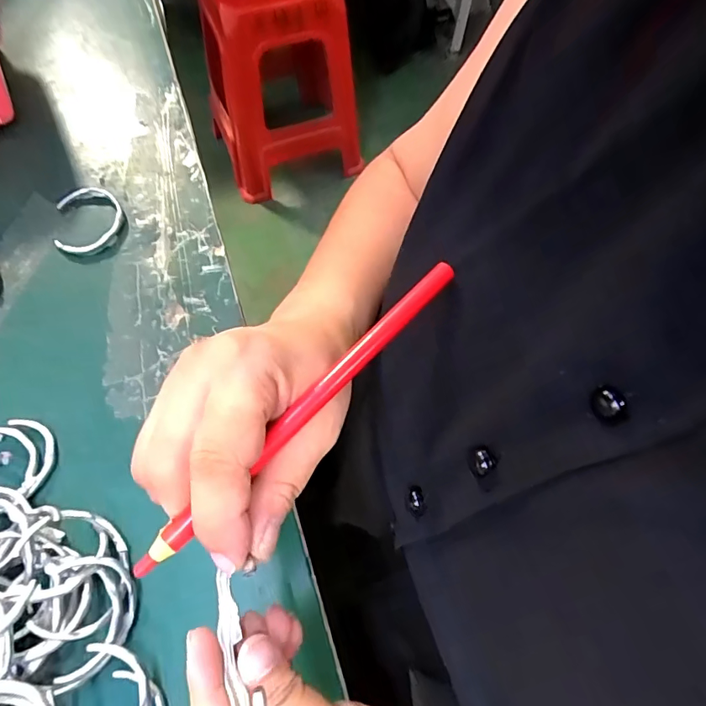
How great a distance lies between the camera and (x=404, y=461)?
0.216 m

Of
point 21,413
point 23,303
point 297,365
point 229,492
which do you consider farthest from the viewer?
point 23,303

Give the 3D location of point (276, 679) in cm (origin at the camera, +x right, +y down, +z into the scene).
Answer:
(-3.0, 12.8, 18.4)

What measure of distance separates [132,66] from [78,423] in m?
0.361

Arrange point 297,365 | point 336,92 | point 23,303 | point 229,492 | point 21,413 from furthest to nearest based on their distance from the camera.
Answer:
point 336,92 → point 23,303 → point 21,413 → point 297,365 → point 229,492

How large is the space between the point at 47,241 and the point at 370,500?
32.8cm

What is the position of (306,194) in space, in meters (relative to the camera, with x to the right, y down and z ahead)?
(-0.131, -0.446, 1.317)

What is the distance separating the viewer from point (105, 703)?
9.71 inches

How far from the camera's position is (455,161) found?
22.6 cm

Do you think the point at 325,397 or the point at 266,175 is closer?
the point at 325,397

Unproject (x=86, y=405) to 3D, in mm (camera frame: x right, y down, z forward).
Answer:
(-182, 36, 321)

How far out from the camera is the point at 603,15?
0.597 feet

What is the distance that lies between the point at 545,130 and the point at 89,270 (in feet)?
1.129

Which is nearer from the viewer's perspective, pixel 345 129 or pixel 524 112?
pixel 524 112

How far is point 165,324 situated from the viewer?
352 mm

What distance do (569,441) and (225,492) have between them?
0.115 metres

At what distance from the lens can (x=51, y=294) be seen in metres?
0.365

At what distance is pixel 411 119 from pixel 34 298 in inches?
58.76

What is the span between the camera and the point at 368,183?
0.338 meters

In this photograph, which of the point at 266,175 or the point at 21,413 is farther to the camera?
the point at 266,175

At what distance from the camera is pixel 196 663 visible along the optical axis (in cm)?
17.8

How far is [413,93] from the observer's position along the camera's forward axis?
1564 mm

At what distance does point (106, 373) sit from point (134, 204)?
0.160 meters
